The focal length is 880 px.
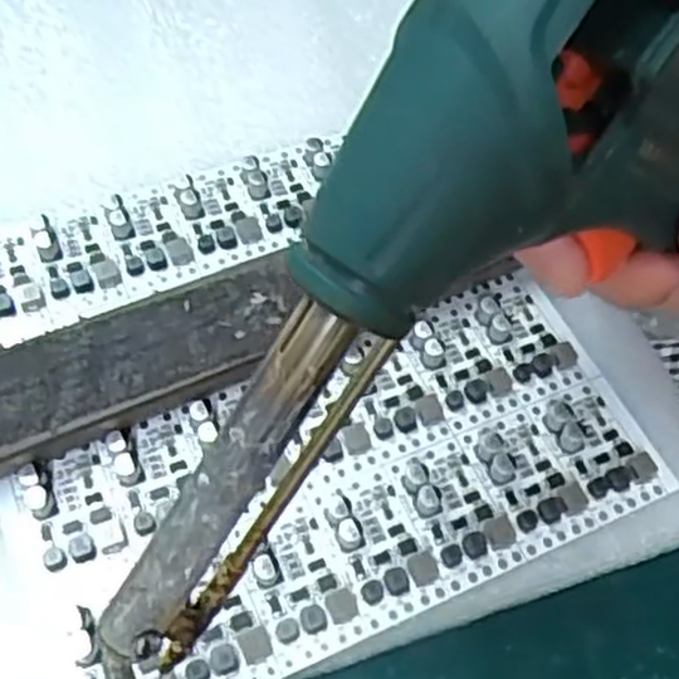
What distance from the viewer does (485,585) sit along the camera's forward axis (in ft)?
0.768

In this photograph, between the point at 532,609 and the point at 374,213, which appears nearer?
the point at 374,213

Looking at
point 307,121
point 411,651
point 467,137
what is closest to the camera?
point 467,137

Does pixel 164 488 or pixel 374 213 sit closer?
pixel 374 213

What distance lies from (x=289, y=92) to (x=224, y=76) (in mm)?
25

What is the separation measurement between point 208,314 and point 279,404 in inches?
3.49

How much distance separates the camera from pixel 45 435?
228 millimetres

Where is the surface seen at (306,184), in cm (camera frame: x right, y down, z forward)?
(-1.1, -5.3, 30.2)

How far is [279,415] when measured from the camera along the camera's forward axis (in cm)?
16.5

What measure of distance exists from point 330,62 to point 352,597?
8.09 inches

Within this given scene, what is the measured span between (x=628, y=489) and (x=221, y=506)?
13.2 centimetres

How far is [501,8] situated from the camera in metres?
0.137

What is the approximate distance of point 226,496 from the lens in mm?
169

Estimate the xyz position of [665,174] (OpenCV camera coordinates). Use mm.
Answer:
(66, -34, 177)

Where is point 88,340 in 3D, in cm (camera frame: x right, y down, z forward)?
(-6.7, 0.0, 23.9)

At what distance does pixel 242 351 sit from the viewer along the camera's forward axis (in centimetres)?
24.4

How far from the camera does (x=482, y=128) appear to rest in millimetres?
140

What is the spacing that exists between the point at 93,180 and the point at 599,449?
7.19 inches

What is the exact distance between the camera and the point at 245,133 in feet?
1.017

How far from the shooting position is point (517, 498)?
0.247m

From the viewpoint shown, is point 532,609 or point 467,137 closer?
point 467,137

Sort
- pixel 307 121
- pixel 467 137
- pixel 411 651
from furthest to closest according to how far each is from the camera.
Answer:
1. pixel 307 121
2. pixel 411 651
3. pixel 467 137
